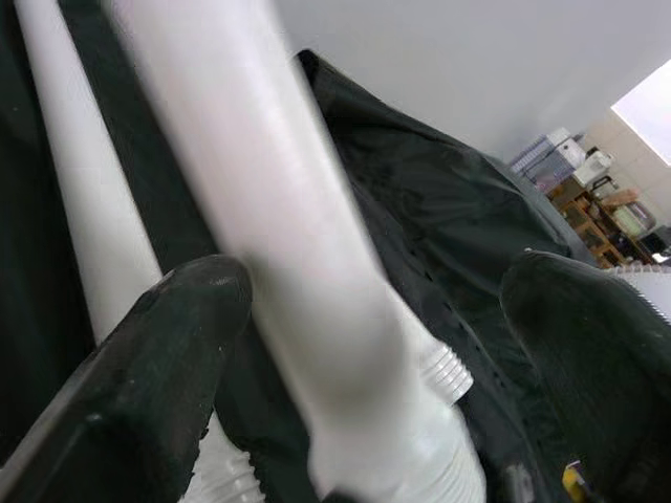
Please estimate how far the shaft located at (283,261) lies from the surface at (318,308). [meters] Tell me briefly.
Straight line: 0.013 m.
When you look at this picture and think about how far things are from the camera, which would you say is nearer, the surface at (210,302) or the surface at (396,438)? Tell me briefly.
The surface at (210,302).
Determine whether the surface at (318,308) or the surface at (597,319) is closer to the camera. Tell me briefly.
The surface at (597,319) sits closer.
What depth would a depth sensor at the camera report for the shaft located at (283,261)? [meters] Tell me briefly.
It's 0.096 m away.
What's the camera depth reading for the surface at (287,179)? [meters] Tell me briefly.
It's about 0.095 m away.
